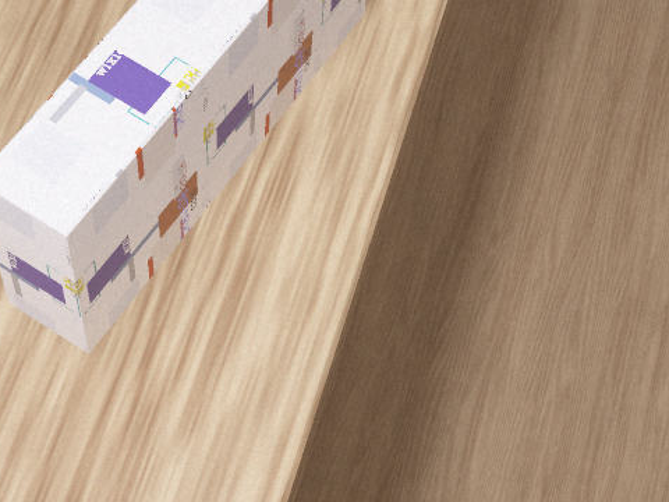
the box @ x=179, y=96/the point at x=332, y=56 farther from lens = The point at x=332, y=56.
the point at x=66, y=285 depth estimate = 54.3 centimeters.
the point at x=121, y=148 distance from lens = 52.3 centimeters.
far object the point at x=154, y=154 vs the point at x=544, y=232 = The point at x=544, y=232.
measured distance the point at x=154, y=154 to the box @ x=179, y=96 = 2.0 centimeters.
